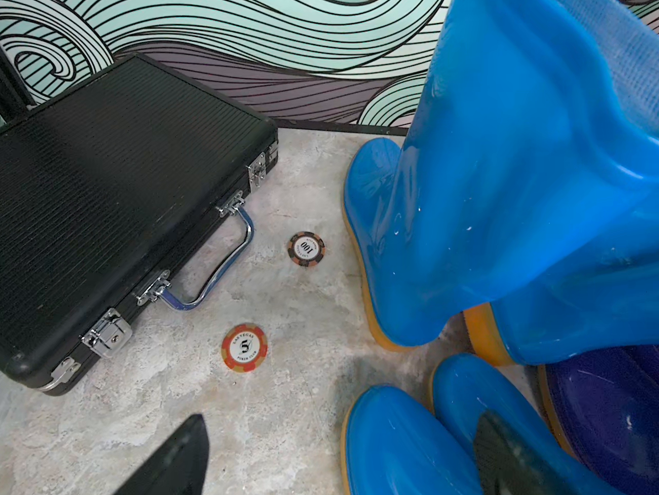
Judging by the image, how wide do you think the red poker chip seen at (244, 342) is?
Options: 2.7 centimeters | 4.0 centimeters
4.0 centimeters
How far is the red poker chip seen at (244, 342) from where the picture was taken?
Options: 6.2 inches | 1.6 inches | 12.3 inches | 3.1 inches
12.3 inches
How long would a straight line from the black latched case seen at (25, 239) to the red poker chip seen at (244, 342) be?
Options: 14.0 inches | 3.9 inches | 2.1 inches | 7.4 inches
7.4 inches
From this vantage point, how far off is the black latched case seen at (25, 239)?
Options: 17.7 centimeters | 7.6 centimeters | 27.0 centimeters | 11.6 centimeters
27.0 centimeters
